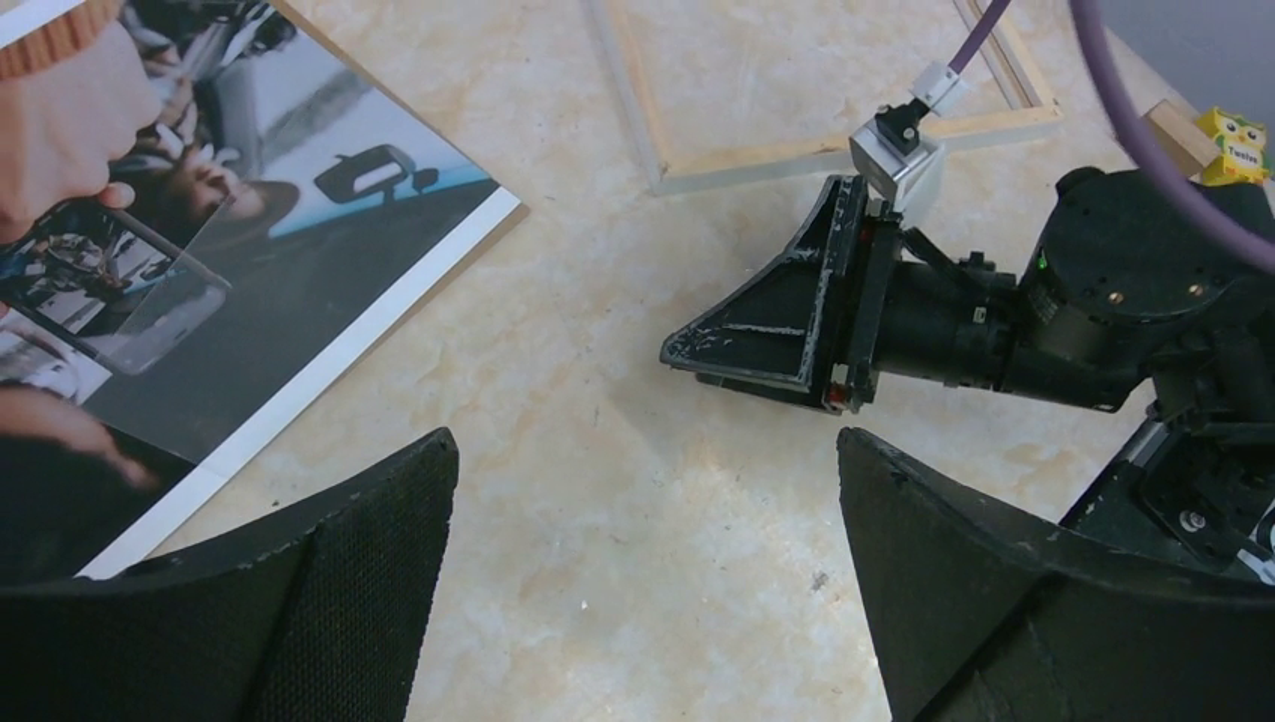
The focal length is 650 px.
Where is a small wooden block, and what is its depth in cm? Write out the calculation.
Location: (1184, 142)
Edge pixels: (1151, 108), (1206, 166)
Apparent span = √((1206 - 1151)² + (166 - 108)²) = 80 px
True span ≈ 6.1 cm
Distance from the camera = focal length · true span / apparent span = 650 · 6.1 / 80 = 49.6 cm
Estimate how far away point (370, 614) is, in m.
0.101
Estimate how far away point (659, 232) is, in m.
0.422
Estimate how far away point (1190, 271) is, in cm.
20.7
